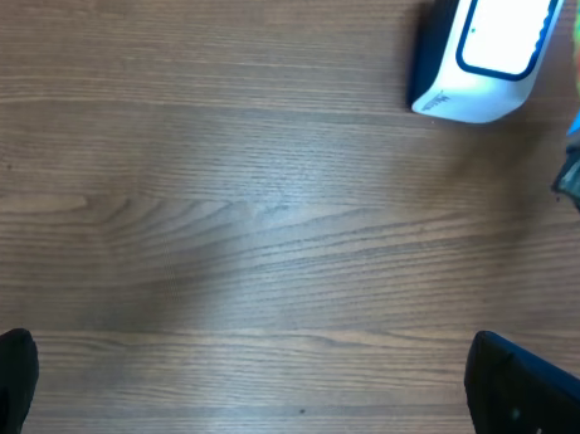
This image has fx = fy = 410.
<question>Does the white barcode scanner near column 488, row 24 appear on the left or right relative to the tool tip?</question>
<answer>Right</answer>
<question>Self-check: in my camera frame, up or down to aim at the white barcode scanner near column 488, row 24?</question>
<answer>Up</answer>
